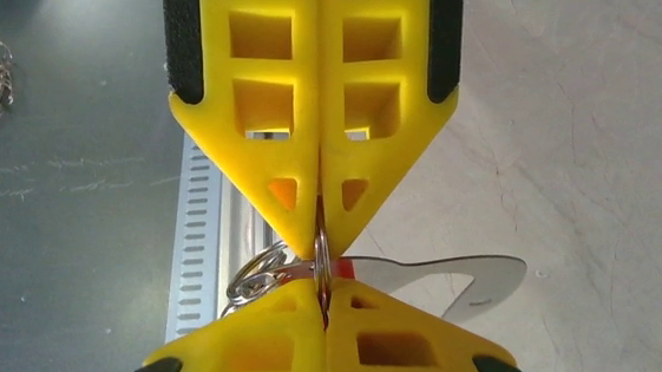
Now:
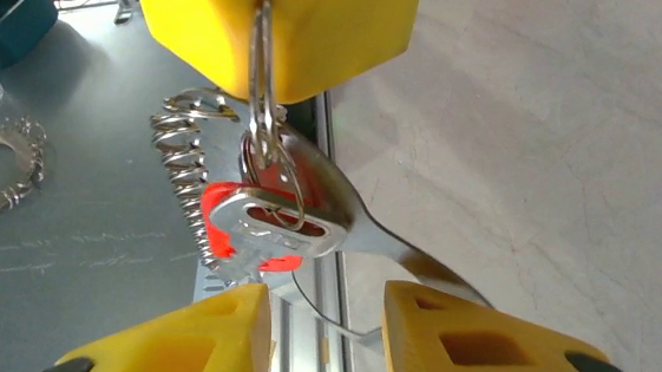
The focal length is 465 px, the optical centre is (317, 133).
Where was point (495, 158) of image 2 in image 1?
[484, 78]
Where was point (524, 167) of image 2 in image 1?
[514, 86]
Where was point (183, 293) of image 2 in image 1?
[166, 215]
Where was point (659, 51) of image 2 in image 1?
out of view
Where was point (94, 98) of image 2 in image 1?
[61, 14]
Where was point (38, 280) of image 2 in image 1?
[18, 206]
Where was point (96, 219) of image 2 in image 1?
[72, 143]
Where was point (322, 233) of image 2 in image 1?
moved
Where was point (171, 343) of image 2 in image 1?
on the gripper
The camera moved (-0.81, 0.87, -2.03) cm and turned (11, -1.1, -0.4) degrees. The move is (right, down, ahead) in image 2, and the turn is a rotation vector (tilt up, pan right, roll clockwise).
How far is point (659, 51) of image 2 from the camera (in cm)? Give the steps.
In image 1: out of view, so can't triangulate
Estimated depth ≈ 53.5 cm
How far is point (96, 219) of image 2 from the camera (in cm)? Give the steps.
In image 1: (72, 143)
Lens distortion: small
Without the rotation = (72, 143) rotated by (-11, 1.1, 0.4) degrees = (78, 232)
Parallax in x = 78 − 96 = -18 px
Pixels from centre = 78 − 317 = -239 px
Depth = (focal length × move right − pixels from centre × move ahead) ÷ parallax = (465 × (-0.81) − (-239) × (-2.03)) ÷ (-18) = (-376.65 − 485.17) ÷ (-18) = -861.82 ÷ (-18) = 47.9 cm
